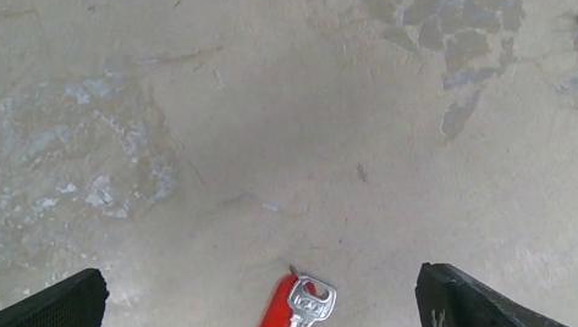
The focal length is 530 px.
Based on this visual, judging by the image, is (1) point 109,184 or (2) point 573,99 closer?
(1) point 109,184

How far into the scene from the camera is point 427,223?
0.960ft

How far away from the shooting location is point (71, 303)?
115 millimetres

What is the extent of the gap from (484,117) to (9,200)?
0.260 metres

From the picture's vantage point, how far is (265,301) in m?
0.278

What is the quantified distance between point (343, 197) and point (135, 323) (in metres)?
0.129

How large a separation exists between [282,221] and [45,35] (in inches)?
6.11

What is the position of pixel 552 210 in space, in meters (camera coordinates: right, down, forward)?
(0.155, 0.028, 0.303)

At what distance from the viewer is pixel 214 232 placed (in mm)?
277

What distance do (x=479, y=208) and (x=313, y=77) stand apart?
0.394ft

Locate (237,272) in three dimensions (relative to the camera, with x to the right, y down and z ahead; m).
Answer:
(-0.027, 0.058, 0.278)

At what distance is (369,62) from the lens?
29.3 centimetres

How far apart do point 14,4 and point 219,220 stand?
0.498 ft

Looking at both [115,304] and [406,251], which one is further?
[406,251]

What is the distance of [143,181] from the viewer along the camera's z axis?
27.4cm

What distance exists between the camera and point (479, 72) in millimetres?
302

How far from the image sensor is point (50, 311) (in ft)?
0.346

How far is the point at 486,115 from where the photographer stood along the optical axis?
301 mm

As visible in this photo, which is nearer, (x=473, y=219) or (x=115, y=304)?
(x=115, y=304)

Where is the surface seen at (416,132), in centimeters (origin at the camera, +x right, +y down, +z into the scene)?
(7.1, -1.7, 29.5)

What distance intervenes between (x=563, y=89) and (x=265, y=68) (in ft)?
0.579
